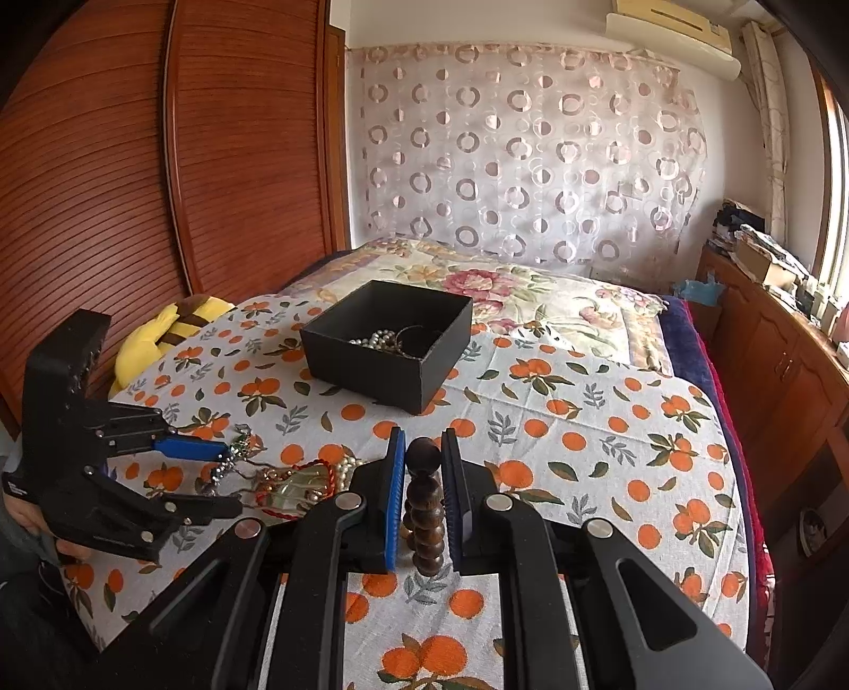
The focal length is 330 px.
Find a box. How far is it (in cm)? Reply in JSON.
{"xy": [402, 381], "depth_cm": 26.0}
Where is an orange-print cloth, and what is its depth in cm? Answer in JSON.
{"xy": [585, 437], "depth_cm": 24.6}
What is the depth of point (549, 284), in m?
1.179
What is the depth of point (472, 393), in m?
0.296
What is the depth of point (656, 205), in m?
1.418
